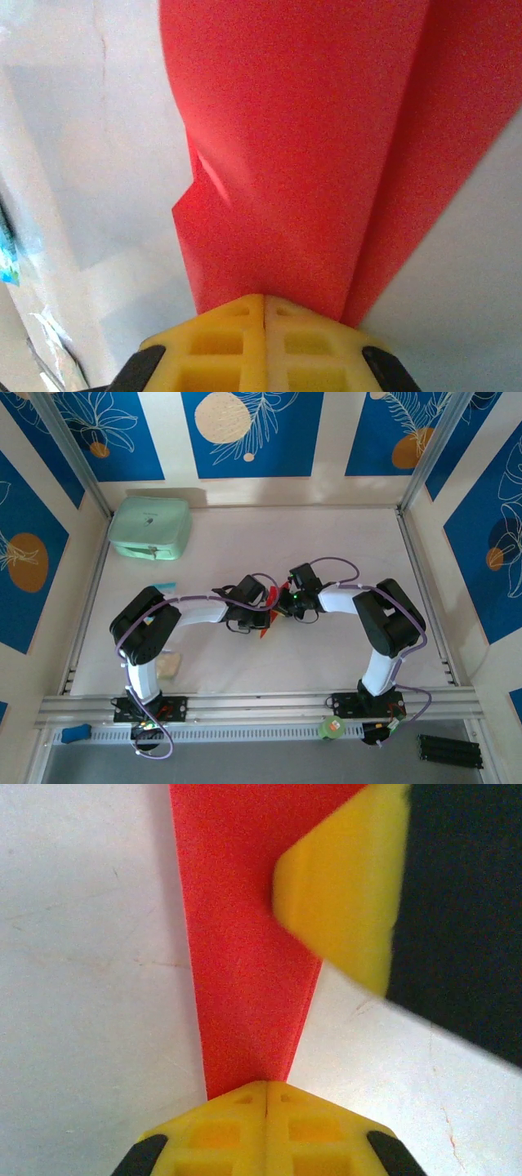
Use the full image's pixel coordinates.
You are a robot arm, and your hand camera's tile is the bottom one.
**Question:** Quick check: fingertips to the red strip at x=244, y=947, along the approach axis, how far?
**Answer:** 0.7 cm or so.

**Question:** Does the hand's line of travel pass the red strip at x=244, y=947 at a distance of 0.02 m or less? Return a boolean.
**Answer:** False

